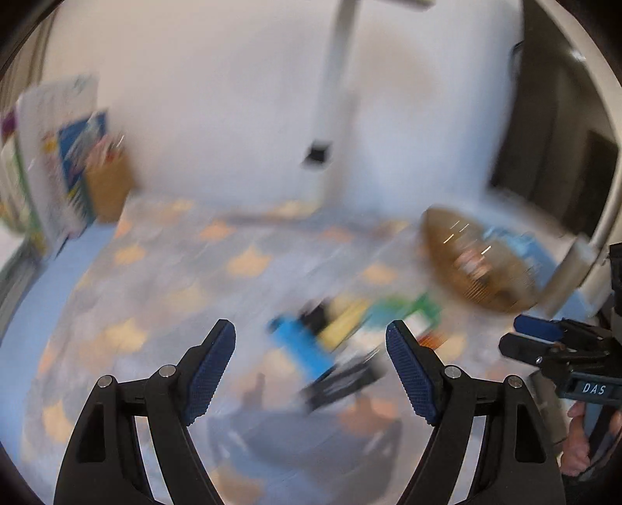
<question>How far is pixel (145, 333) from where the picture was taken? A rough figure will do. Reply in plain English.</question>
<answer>The camera depth at pixel (145, 333) is 202 mm.</answer>
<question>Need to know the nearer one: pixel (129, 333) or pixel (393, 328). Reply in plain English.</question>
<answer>When pixel (129, 333) and pixel (393, 328) are compared by distance to the camera, the closer is pixel (393, 328).</answer>
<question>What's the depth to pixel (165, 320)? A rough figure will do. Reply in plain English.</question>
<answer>The camera sees pixel (165, 320) at a depth of 221 mm.</answer>
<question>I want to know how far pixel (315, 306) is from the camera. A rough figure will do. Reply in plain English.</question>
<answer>The camera depth at pixel (315, 306) is 277 mm.</answer>
